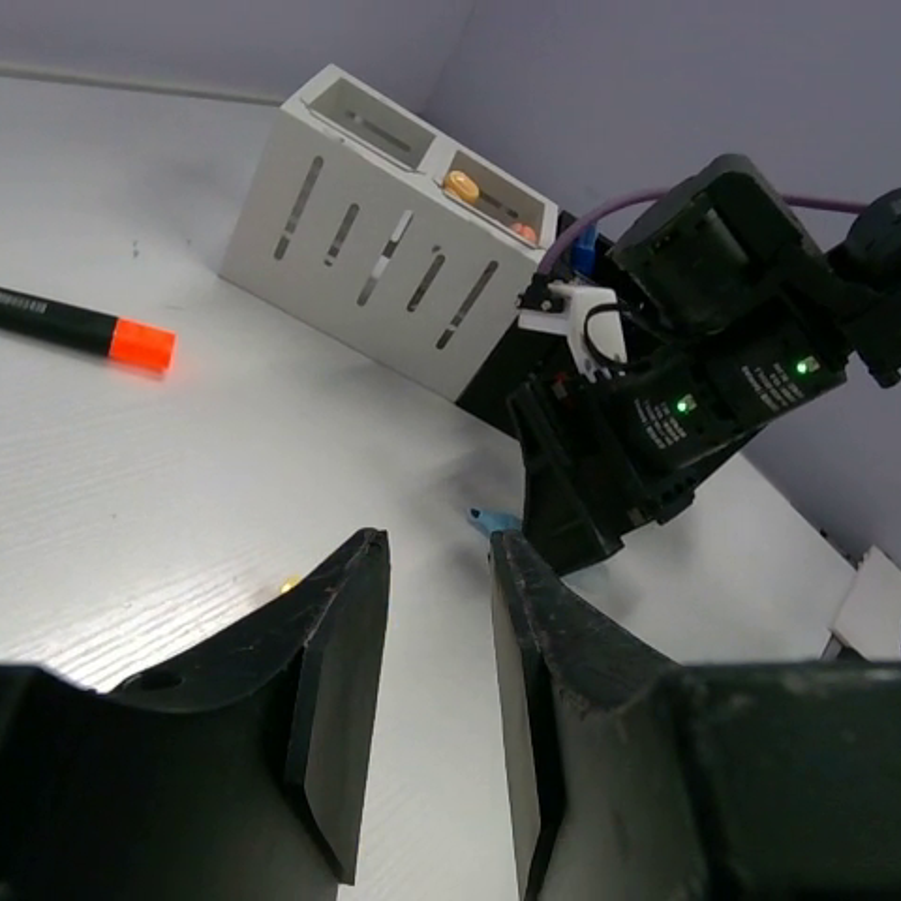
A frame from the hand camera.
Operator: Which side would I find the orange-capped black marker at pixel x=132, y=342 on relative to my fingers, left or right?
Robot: left
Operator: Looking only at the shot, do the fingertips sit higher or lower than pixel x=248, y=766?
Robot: higher
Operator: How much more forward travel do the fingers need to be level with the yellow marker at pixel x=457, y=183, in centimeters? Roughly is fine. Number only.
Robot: 35
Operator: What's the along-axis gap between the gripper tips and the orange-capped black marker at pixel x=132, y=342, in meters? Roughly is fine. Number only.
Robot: 0.22
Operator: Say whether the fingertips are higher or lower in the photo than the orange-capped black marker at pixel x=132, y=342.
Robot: lower
